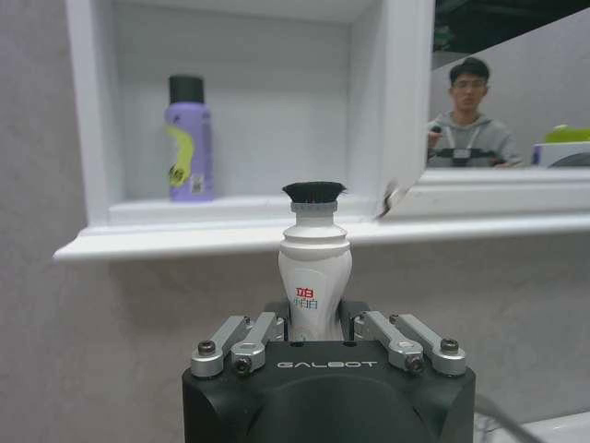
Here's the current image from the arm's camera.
Question: At what distance from the camera does the purple shampoo bottle at (188, 138) appear? Roughly is fine.
Answer: 35 cm

Question: Is the distance from the camera to the spot at pixel (77, 58) smaller than the distance from the camera to the spot at pixel (485, 304)? (yes/no)
Answer: yes

Question: what is distance between the spot at pixel (485, 304) and the purple shampoo bottle at (188, 138)
Roughly is fine.
Answer: 50 cm

Question: Determine whether the spot at pixel (475, 242) or the spot at pixel (255, 138) is closer to the camera.
Answer: the spot at pixel (255, 138)

Question: What's the depth of the spot at pixel (145, 16) in this frame? Roughly is fine.
Answer: 39 cm

